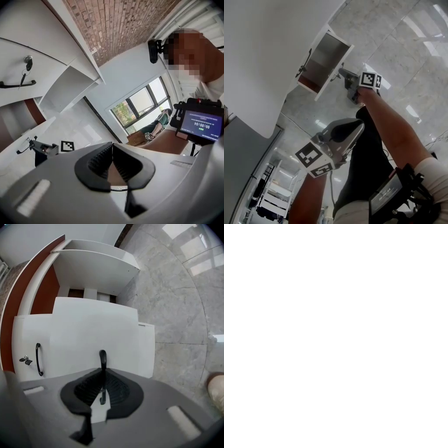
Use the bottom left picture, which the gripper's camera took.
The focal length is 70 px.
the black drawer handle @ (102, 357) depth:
10.9 cm
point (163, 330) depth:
34.4 cm
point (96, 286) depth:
65.9 cm
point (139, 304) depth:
51.6 cm
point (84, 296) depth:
64.7 cm
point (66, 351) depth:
9.0 cm
